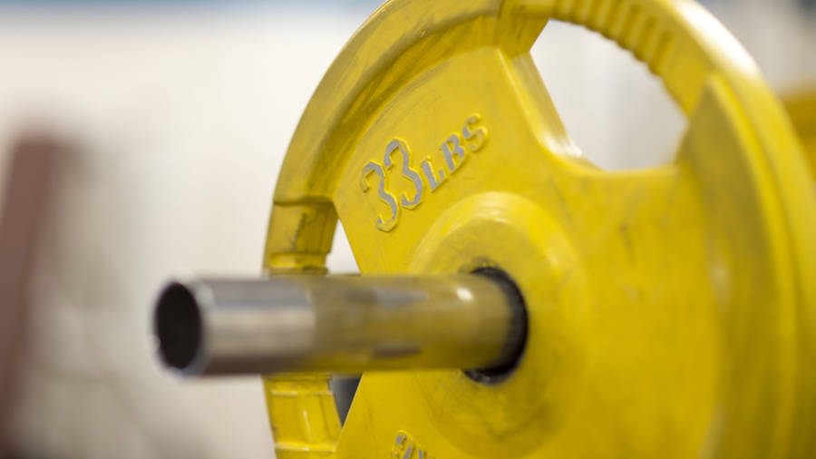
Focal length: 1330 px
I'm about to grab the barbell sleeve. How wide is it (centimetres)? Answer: 4.8
